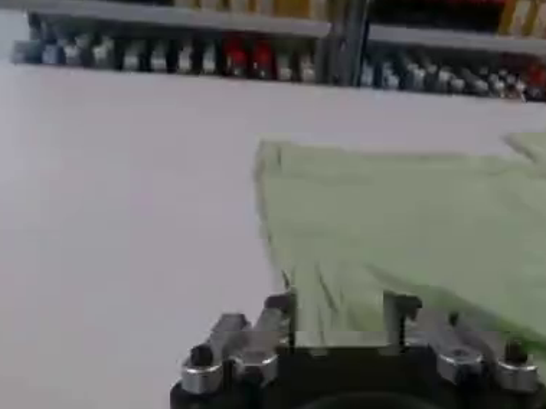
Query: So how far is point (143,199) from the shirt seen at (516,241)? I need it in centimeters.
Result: 33.2 cm.
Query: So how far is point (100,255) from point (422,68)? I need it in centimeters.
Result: 139.5 cm.
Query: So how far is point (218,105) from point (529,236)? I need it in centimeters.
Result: 38.5 cm.
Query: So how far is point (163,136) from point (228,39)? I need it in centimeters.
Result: 107.0 cm.
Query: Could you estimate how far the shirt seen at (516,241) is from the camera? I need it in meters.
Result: 0.410 m.
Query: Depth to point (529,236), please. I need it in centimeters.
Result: 41.8 cm.
